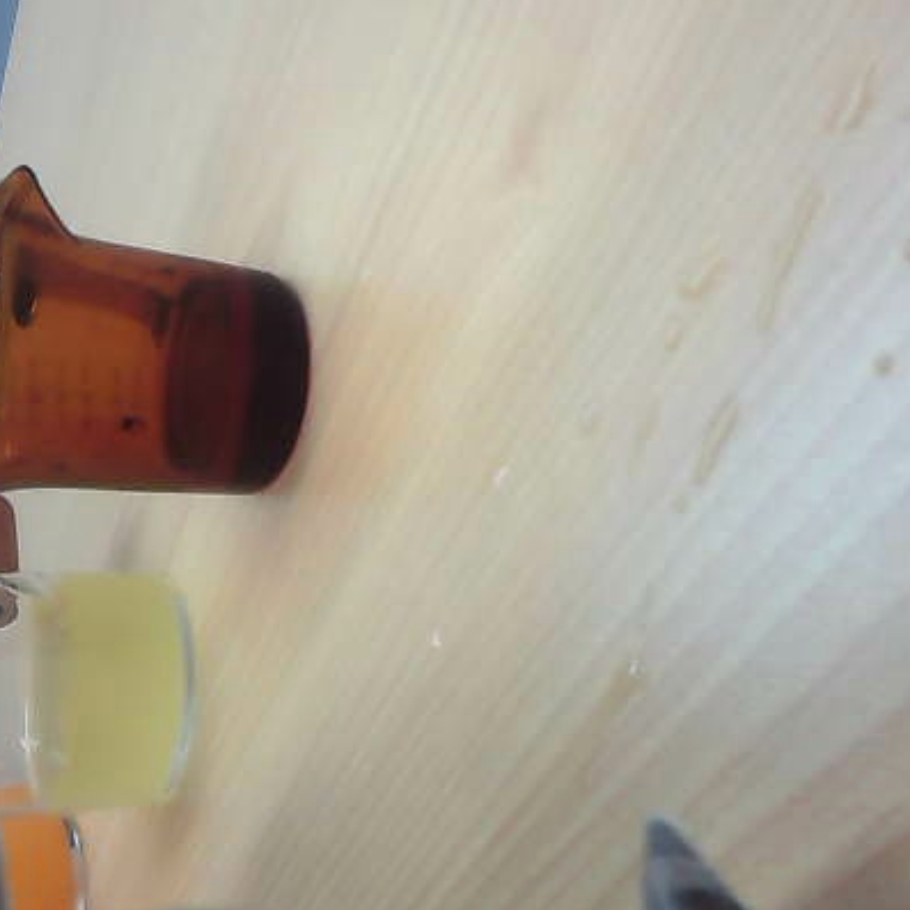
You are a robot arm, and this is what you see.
- the amber jug @ (111, 383) distance from viewpoint (millimeters): 193
- the amber jug @ (111, 383) side-to-side offset (millimeters; use signs: + is right): -51
